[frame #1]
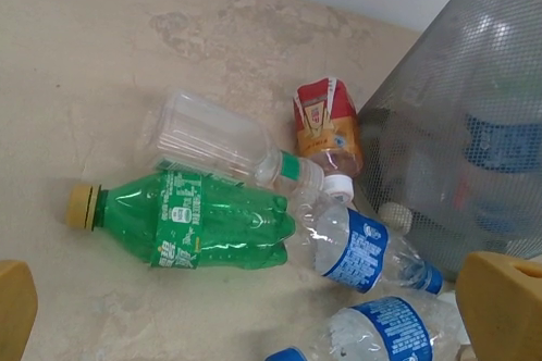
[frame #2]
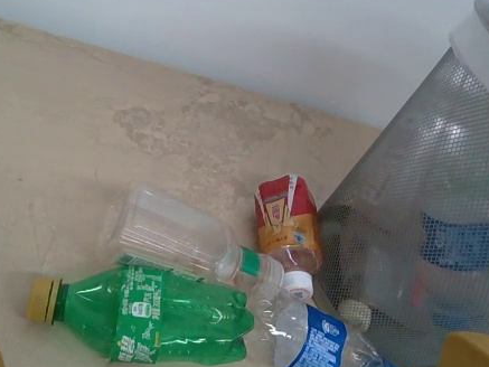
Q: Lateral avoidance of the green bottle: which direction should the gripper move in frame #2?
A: Right.
